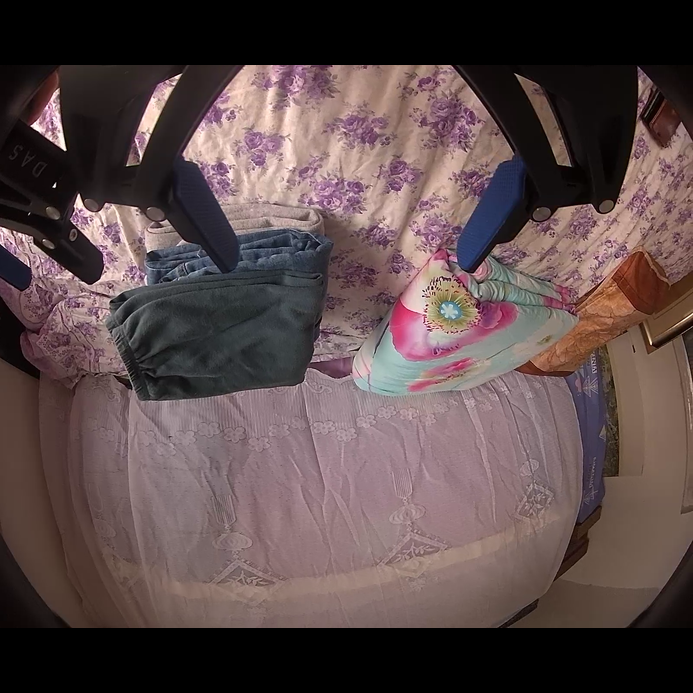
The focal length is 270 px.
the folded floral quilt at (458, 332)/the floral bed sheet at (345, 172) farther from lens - The folded floral quilt.
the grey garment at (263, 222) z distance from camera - 0.289 m.
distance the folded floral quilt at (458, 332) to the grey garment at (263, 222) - 0.332 m.
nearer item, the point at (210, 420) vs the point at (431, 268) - The point at (431, 268).
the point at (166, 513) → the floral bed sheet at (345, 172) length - 0.752 m.
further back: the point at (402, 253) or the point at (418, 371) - The point at (418, 371).
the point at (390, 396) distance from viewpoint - 0.722 m.
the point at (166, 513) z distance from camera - 0.424 m.
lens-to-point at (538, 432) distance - 0.721 m.
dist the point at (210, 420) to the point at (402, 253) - 0.536 m.
